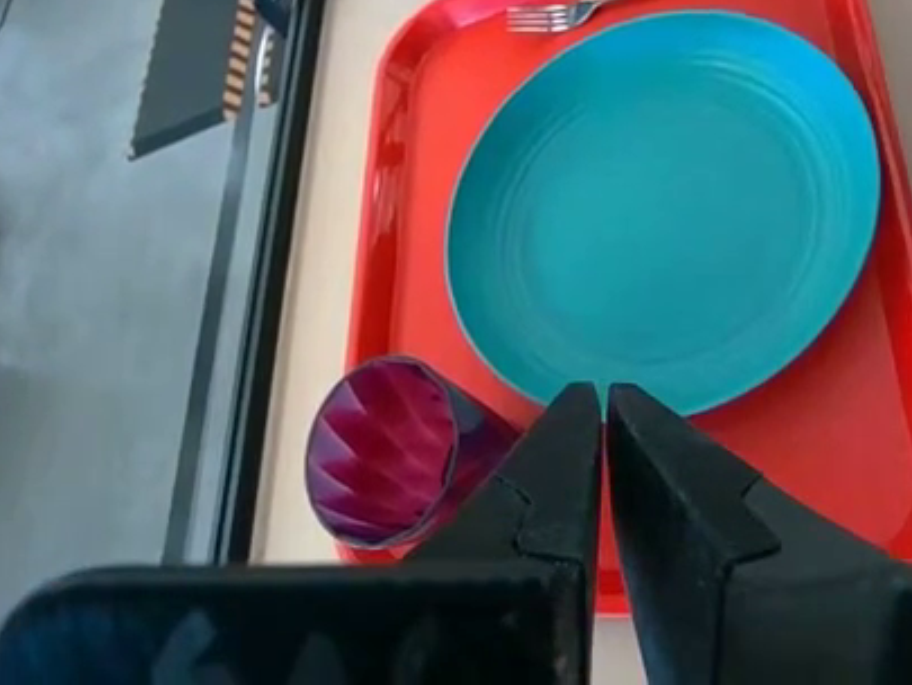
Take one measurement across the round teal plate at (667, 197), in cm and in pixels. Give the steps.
Physical span ≈ 24.9 cm
Edge pixels: (458, 190), (871, 228)
Apparent span = √((871 - 458)² + (228 - 190)²) = 415 px
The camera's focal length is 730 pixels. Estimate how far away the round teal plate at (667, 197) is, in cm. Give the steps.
Distance = focal length · physical span / apparent span = 730 · 24.9 / 415 = 43.8 cm
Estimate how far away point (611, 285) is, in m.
0.435
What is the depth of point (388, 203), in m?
0.551
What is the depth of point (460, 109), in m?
0.563
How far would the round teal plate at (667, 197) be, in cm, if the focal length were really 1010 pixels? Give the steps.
Distance = focal length · physical span / apparent span = 1010 · 24.9 / 415 = 60.6 cm
